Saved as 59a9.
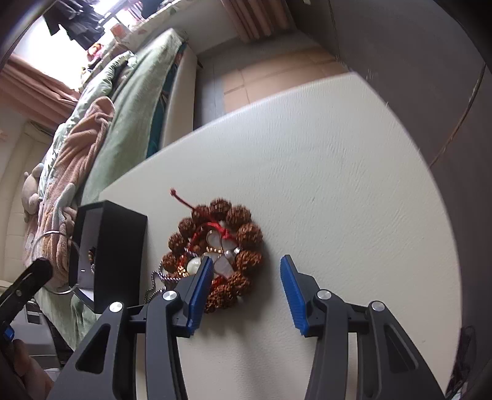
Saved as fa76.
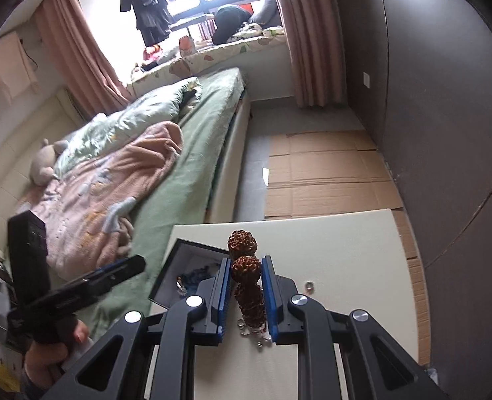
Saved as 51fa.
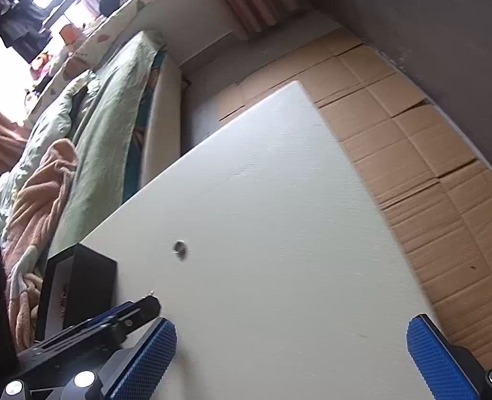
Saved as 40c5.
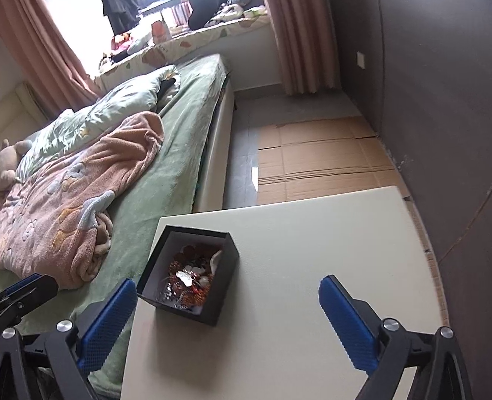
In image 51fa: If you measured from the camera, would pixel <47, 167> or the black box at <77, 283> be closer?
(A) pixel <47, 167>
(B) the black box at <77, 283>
B

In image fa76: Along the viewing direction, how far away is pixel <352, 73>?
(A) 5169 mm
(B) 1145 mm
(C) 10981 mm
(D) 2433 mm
B

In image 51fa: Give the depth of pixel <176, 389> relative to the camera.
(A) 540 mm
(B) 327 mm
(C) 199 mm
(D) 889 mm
C

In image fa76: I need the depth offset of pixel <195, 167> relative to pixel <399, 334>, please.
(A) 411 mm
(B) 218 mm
A

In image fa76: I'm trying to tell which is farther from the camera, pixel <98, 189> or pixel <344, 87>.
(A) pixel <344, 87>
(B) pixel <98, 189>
A

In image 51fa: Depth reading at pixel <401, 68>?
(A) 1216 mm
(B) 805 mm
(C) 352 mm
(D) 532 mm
B

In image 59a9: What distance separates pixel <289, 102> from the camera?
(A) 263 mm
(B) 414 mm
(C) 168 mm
C

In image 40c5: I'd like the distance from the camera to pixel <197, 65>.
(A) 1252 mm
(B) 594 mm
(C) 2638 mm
A

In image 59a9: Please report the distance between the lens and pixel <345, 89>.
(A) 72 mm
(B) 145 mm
B

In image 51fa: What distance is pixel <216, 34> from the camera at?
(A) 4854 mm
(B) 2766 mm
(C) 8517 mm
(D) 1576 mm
D

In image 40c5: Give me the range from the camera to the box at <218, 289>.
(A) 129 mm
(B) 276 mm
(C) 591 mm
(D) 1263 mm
B

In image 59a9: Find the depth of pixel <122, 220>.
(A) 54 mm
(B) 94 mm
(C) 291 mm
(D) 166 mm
D

